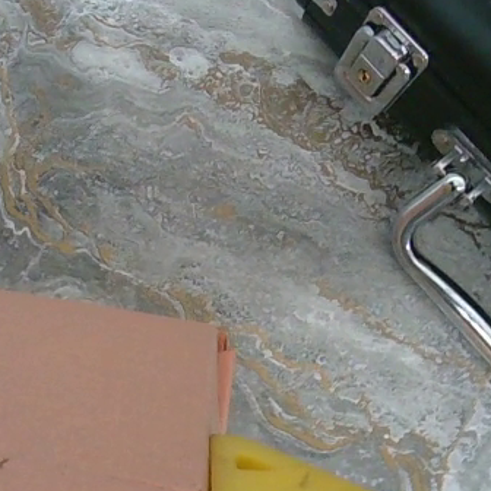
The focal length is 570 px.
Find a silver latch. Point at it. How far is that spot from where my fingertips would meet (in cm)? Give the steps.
Where the fingertips would meet: pixel (205, 469), depth ≈ 9.3 cm
Silver latch: pixel (380, 62), depth ≈ 19.7 cm
Ahead = object depth − fingertip depth = 19.7 − 9.3 = 10.4 cm
Right of the fingertips ≈ 6.2 cm
Down from the fingertips ≈ -10.2 cm
Total distance = √(ahead² + right² + down²) = √(10.4² + 6.2² + (-10.2)²) = 15.8 cm
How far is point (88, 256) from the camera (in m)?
0.216
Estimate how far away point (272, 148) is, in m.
0.230
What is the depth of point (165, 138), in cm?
22.8
